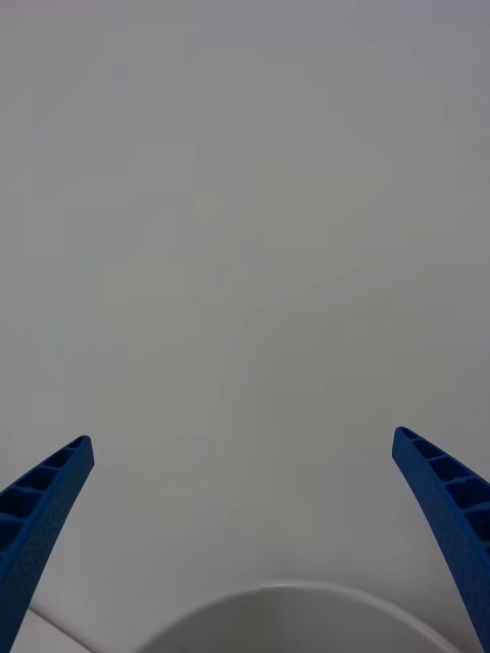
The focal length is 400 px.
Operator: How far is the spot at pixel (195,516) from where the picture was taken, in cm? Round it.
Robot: approx. 29 cm
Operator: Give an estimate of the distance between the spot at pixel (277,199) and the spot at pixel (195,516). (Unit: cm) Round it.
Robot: approx. 23 cm
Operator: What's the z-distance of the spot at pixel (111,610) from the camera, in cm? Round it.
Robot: approx. 38 cm
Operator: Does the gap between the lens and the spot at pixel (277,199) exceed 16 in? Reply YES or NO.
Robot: NO
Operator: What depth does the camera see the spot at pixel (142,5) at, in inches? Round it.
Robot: approx. 10 in
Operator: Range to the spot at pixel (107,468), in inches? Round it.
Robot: approx. 13 in
